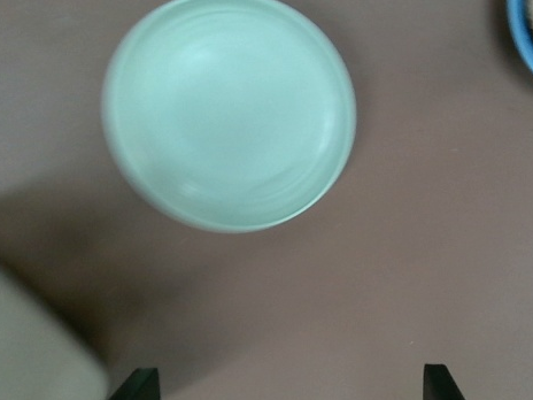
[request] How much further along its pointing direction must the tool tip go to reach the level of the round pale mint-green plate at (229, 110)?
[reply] Close to 22.8 cm.
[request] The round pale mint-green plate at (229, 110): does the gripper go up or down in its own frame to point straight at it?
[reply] Move the gripper up.
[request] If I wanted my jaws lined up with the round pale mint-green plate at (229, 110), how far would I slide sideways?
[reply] 7.0 cm to the left or so.
